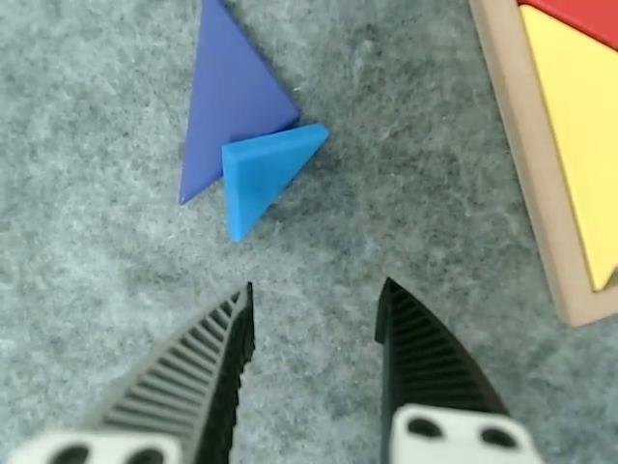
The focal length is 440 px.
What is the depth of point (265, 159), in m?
0.134
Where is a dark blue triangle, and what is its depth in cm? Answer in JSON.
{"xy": [227, 106], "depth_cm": 13.8}
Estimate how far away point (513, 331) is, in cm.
16.0
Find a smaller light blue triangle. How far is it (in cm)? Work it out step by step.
Pixel: (262, 174)
Edge pixels: (232, 143), (284, 187)
Apparent span = √((284 - 232)² + (187 - 143)²) = 68 px
True span ≈ 2.3 cm
Distance from the camera = focal length · true span / apparent span = 440 · 2.3 / 68 = 14.9 cm
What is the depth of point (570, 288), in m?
0.149
